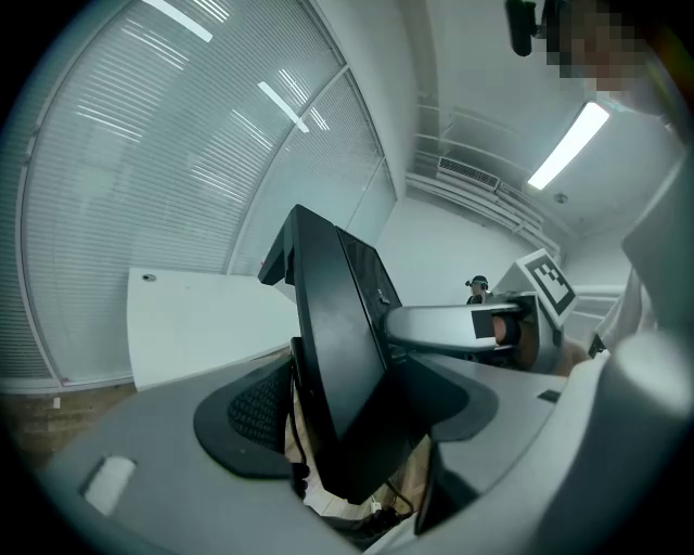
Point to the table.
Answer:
(195, 324)

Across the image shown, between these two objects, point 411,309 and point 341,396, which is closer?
point 341,396

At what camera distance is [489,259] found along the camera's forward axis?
7.520 feet

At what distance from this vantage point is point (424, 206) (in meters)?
2.719

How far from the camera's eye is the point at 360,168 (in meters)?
1.512

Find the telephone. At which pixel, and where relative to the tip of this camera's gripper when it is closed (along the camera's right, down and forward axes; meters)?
(341, 369), offset (-0.011, -0.009, -0.037)

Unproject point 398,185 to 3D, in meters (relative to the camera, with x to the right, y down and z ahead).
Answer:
(0.833, -1.505, 2.423)

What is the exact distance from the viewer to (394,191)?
8.088 feet

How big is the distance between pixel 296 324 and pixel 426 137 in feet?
9.109

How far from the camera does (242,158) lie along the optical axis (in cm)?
65.9

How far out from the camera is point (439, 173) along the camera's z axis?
2.094 metres

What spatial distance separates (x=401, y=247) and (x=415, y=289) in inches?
30.16

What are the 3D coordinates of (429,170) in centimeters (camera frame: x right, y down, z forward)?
(145.1, -188.8, 241.6)

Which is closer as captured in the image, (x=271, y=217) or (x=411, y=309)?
(x=411, y=309)

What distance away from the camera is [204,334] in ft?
1.400

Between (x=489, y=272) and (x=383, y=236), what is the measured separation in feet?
6.465

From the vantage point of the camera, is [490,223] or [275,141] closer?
[275,141]

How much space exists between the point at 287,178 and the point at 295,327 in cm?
93.9

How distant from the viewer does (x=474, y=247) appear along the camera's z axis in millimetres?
2392
